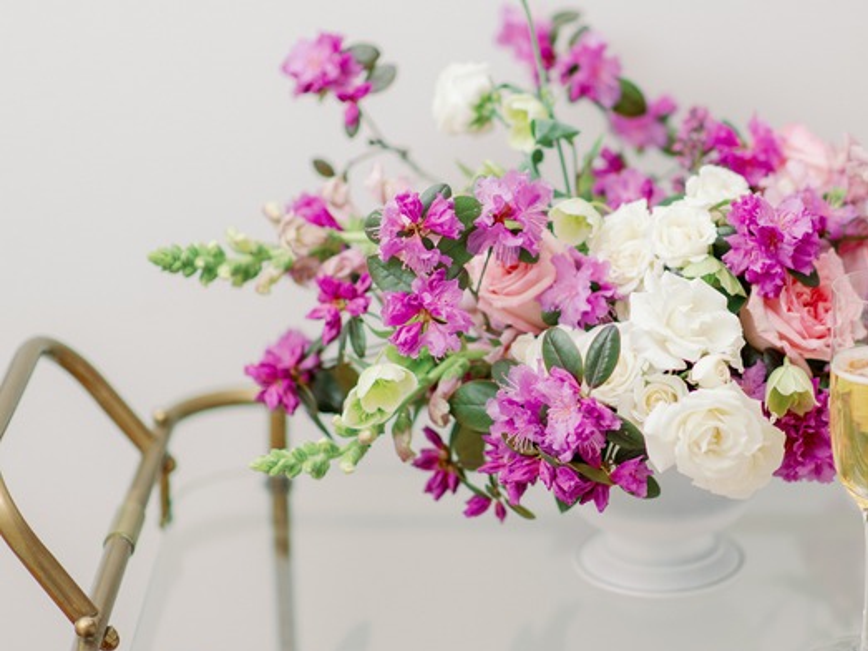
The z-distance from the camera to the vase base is 1.5 m.
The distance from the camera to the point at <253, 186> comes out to 1.6 m.
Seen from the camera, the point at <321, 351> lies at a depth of 1.5 m.
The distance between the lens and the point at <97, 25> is 1.6 m.
